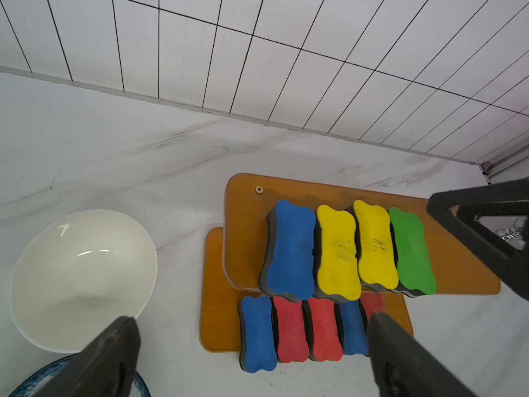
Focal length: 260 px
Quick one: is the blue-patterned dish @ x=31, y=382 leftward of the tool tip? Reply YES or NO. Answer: YES
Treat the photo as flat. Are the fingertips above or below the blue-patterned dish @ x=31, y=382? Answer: above
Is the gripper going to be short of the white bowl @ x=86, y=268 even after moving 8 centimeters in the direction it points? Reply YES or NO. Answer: YES
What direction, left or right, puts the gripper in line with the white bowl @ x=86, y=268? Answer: left
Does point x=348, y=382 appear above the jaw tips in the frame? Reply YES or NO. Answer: NO
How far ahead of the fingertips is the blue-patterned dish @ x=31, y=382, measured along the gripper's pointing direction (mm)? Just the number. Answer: 51
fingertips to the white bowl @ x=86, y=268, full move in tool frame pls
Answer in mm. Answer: 173 left, 123 down and 148 forward
